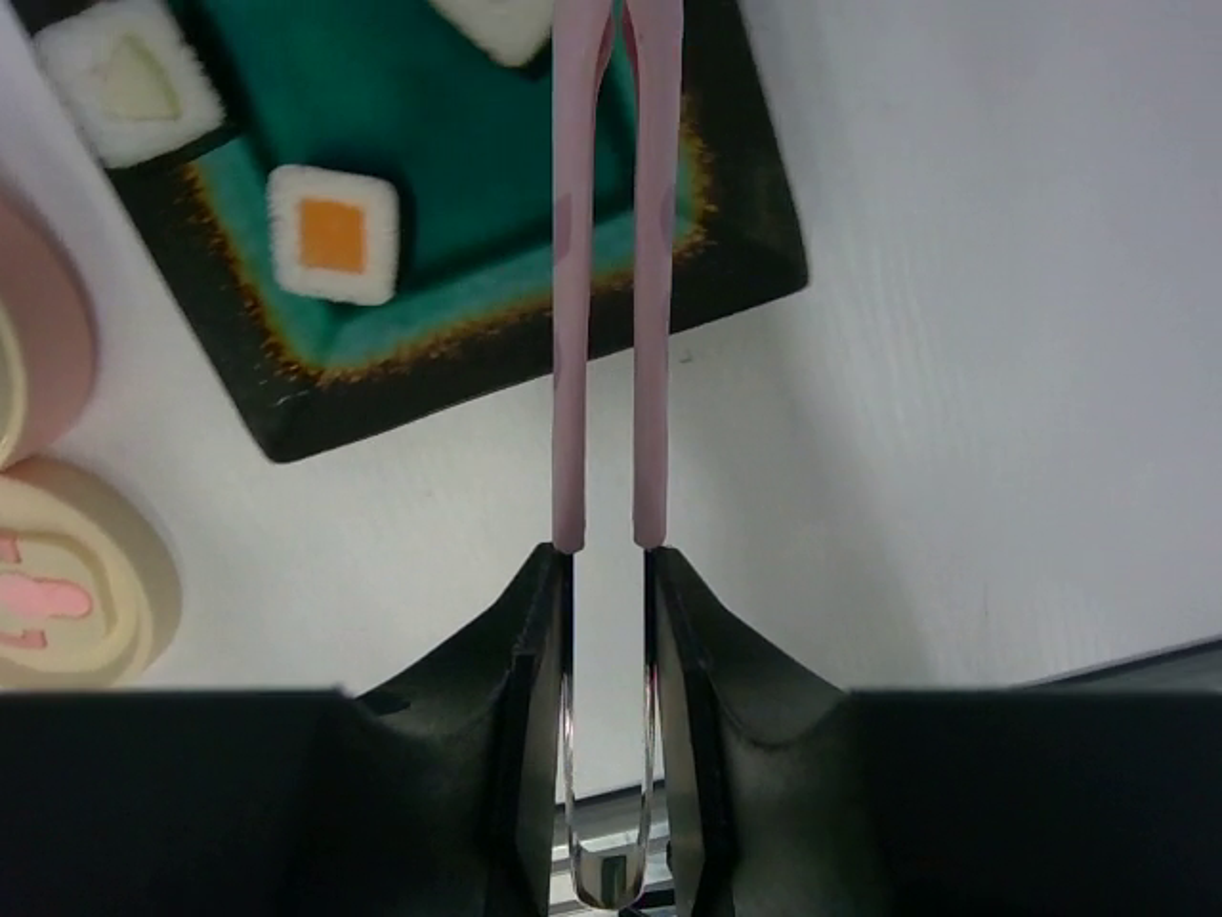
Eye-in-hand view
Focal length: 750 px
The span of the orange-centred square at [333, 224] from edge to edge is 2.1 cm.
